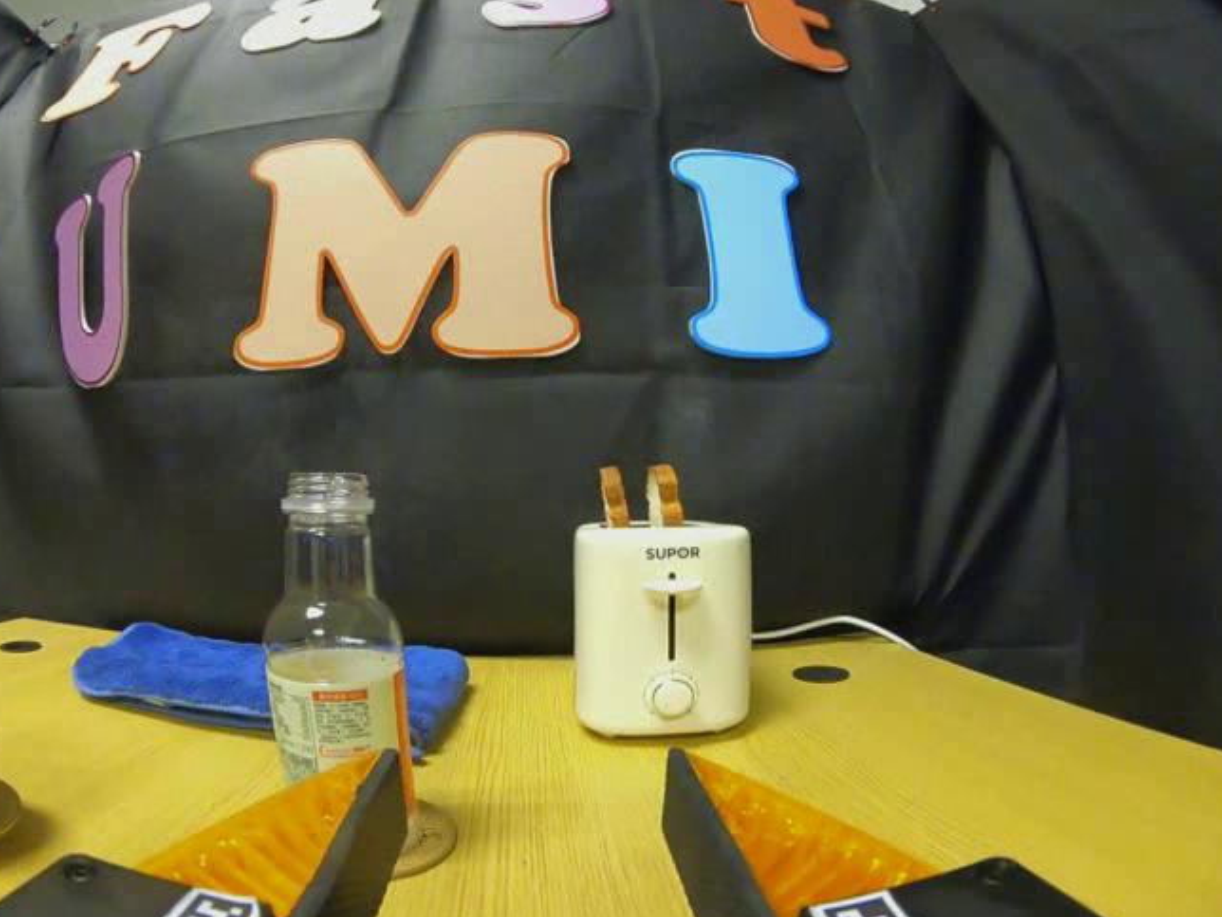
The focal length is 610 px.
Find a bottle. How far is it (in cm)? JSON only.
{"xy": [333, 638], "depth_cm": 22.9}
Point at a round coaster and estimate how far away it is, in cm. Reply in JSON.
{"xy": [435, 828], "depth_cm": 26.6}
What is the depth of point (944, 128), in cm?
57.0
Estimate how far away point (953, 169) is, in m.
0.572
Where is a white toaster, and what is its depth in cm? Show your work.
Location: (663, 576)
Endpoints: (575, 629), (750, 629)
Apparent span = 750 - 575 = 175 px
Physical span ~ 12.0 cm
Depth = focal length * physical span / apparent span = 610 * 12.0 / 175 = 41.8 cm
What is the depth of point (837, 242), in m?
0.598
